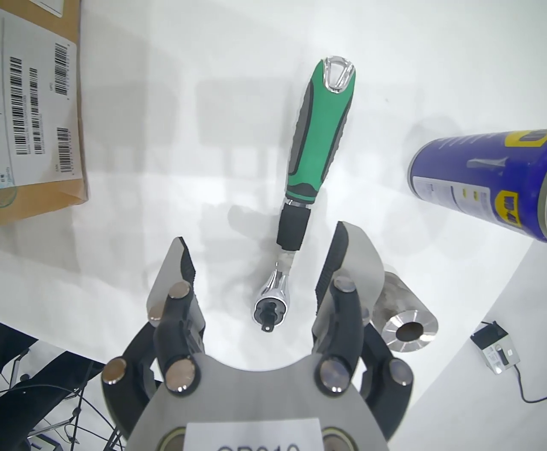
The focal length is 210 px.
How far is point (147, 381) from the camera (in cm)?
6.9
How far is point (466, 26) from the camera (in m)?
0.111
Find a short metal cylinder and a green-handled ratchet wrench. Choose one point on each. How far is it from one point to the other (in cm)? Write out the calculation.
Short metal cylinder: at (401, 318), depth ≈ 13.1 cm
Green-handled ratchet wrench: at (329, 93), depth ≈ 11.3 cm
Difference across the image ≈ 14.5 cm
Depth difference = 13.1 - 11.3 = 1.8 cm
Distance = √(difference across the image² + depth difference²) = √(14.5² + 1.8²) = 14.6 cm
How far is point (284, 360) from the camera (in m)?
0.225
